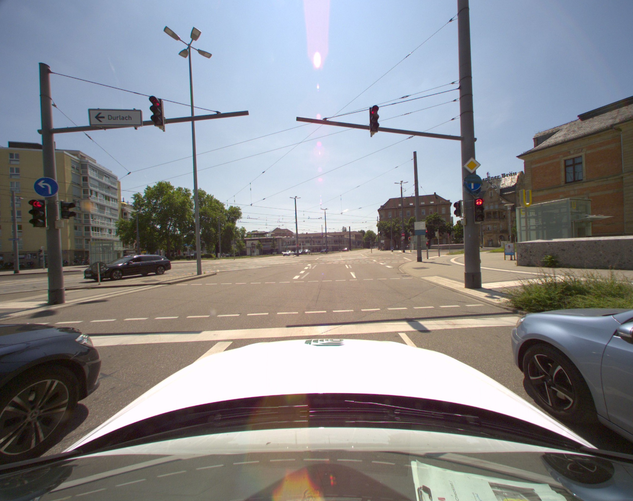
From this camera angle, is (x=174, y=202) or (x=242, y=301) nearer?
(x=242, y=301)

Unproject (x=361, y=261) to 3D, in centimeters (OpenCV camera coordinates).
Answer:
(427, 132, 2516)

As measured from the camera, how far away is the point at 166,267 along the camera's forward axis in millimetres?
17750

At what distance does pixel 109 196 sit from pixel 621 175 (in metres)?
88.5

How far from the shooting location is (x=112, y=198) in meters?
60.7

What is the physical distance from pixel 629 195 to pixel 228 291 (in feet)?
105

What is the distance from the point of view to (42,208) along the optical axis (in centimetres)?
4631

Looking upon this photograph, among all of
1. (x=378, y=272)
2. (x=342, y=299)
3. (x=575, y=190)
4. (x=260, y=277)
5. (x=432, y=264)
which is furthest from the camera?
(x=575, y=190)

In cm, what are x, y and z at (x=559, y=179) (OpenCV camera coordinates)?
(2448, -704, 2426)

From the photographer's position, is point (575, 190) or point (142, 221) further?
point (142, 221)

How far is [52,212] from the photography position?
153ft

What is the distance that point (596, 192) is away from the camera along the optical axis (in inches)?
871

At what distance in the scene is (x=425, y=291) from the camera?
829 cm

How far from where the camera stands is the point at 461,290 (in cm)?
830

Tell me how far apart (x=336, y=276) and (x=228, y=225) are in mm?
66377

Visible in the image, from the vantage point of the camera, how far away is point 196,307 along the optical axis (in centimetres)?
657

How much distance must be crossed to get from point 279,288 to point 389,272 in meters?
8.05

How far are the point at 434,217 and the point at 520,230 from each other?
194ft

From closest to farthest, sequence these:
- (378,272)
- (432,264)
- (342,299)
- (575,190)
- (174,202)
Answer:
(342,299) → (378,272) → (432,264) → (575,190) → (174,202)

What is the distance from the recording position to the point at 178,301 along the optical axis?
7422 millimetres

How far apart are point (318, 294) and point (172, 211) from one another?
59947mm

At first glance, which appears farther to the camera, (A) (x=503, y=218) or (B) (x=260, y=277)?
(A) (x=503, y=218)

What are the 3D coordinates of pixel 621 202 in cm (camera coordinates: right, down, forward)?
(2646, -402, 2083)
